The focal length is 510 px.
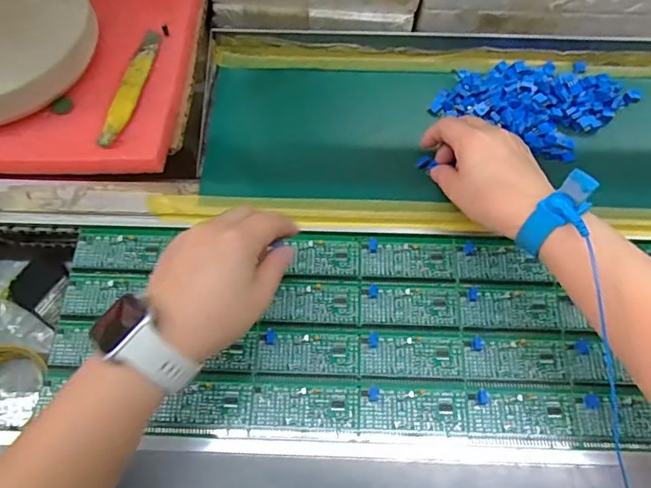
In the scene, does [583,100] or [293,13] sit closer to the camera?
[583,100]

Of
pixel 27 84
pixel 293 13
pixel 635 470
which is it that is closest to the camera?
pixel 635 470

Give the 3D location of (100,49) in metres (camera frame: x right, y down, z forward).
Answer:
(-0.206, -0.179, 0.468)

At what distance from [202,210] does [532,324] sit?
11.42 inches

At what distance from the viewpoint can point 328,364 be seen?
0.397 m

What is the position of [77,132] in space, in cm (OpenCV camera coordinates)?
(-21.4, -9.6, 43.8)

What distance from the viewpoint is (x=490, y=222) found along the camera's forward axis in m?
0.378

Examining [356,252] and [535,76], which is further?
[535,76]

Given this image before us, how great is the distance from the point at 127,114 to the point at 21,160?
0.096 meters

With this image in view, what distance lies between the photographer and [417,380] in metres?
0.391

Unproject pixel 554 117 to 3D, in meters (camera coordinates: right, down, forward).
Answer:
(0.212, -0.117, 0.472)

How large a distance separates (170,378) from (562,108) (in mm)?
410

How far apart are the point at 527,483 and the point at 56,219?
427 mm

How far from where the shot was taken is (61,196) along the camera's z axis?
44.5cm

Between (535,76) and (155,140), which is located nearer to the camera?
(155,140)

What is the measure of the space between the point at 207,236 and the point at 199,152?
183mm

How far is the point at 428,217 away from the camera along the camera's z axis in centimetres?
44.1

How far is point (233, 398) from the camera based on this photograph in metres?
0.385

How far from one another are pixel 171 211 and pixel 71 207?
89mm

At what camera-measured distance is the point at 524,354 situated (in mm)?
399

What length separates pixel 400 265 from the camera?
428 millimetres

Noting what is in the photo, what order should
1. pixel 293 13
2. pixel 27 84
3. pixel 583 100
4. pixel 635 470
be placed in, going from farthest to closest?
pixel 293 13, pixel 583 100, pixel 27 84, pixel 635 470

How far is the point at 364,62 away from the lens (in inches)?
20.04
